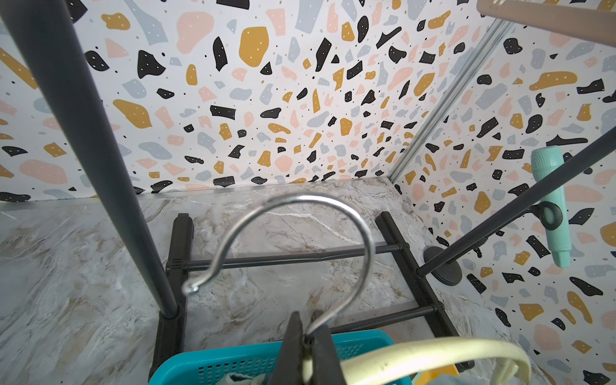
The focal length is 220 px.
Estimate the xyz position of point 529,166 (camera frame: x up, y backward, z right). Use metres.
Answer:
(0.085, -0.566, 0.593)

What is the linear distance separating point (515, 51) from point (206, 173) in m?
0.861

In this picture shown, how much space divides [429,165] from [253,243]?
26.56 inches

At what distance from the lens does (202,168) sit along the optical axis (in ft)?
1.774

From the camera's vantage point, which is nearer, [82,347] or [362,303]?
[82,347]

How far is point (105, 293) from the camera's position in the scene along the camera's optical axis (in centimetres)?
36.6

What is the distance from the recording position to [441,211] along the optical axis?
0.762m

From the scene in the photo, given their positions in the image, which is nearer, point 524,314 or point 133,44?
point 133,44

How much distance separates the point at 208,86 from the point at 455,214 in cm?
80.2

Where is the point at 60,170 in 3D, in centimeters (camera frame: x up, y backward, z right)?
(5.5, -41.6, -47.1)

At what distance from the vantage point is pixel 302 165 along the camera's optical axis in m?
0.675

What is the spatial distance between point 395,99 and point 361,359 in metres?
0.675

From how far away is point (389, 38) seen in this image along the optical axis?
1.615 ft

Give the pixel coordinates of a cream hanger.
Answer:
(416, 353)

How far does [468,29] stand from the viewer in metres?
0.555

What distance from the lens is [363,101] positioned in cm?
59.3

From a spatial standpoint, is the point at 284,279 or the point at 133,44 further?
the point at 284,279

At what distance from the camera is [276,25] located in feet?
1.283
